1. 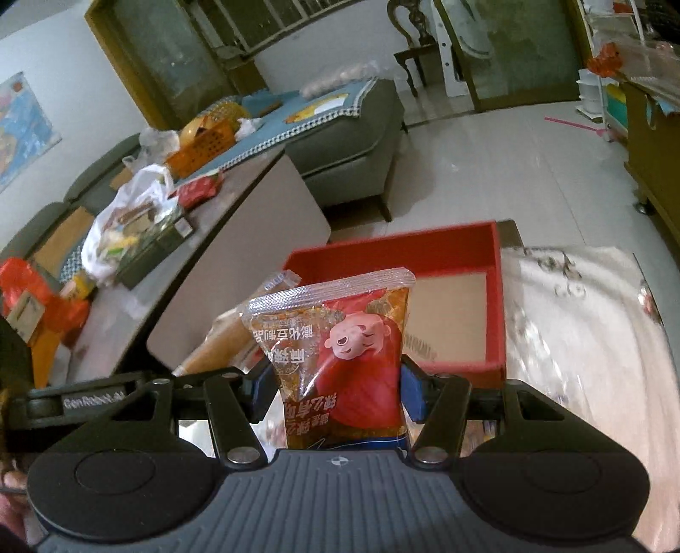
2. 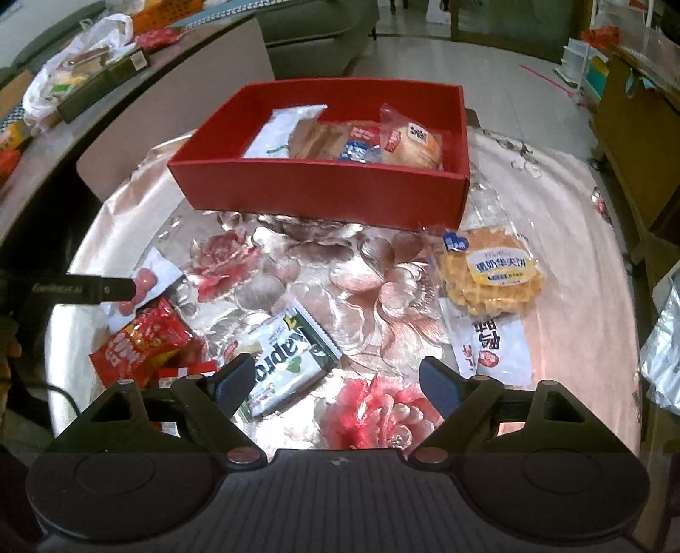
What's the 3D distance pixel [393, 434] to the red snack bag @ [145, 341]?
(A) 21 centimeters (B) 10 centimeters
A
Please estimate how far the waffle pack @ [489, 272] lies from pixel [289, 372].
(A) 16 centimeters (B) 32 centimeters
A
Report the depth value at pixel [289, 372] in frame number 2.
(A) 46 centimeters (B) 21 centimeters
B
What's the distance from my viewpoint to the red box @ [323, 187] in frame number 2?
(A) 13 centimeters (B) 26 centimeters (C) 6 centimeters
B
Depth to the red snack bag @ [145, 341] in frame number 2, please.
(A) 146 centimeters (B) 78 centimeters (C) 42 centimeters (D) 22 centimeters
D
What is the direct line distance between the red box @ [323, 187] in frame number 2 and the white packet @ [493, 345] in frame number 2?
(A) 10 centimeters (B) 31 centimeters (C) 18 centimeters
C
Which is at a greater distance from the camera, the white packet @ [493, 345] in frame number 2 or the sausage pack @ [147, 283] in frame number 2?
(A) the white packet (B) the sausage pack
B
